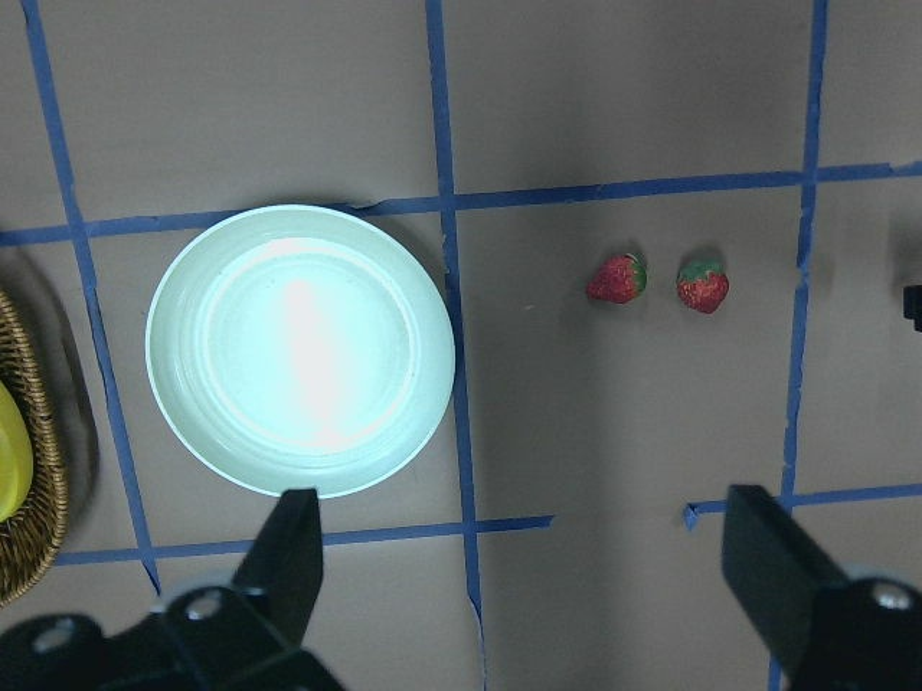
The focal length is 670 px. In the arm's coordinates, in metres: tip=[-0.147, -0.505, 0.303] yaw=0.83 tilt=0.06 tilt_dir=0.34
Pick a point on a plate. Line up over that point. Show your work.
Plate: pixel (298, 341)
Going straight down, the gripper lands at: (473, 296)
Error right in the picture: about -0.118 m
Error up in the picture: about -0.027 m
Picture right, in the arm's axes = (cos(yaw), sin(yaw)) = (cos(0.83), sin(0.83)) = (0.675, 0.738)
Picture up, in the arm's axes = (-sin(yaw), cos(yaw)) = (-0.738, 0.675)
Move = error right * picture right + error up * picture up = -0.118 * (0.675, 0.738) + (-0.027) * (-0.738, 0.675) = (-0.060, -0.105) m
Goal = tip + move = (-0.147, -0.505) + (-0.060, -0.105) = (-0.207, -0.610) m
Distance to move = sqrt((-0.060)^2 + (-0.105)^2) = 0.121 m
Lined up before the move (within 0.02 m)? 0.121 >= 0.02, so no
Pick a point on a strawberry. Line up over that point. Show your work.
Strawberry: pixel (620, 281)
Going straight down, the gripper lands at: (473, 296)
Error right in the picture: about 0.091 m
Error up in the picture: about 0.012 m
Picture right, in the arm's axes = (cos(yaw), sin(yaw)) = (cos(0.83), sin(0.83)) = (0.675, 0.738)
Picture up, in the arm's axes = (-sin(yaw), cos(yaw)) = (-0.738, 0.675)
Move = error right * picture right + error up * picture up = 0.091 * (0.675, 0.738) + 0.012 * (-0.738, 0.675) = (0.053, 0.075) m
Goal = tip + move = (-0.147, -0.505) + (0.053, 0.075) = (-0.094, -0.430) m
Distance to move = sqrt(0.053^2 + 0.075^2) = 0.092 m
Lined up before the move (within 0.02 m)? 0.092 >= 0.02, so no
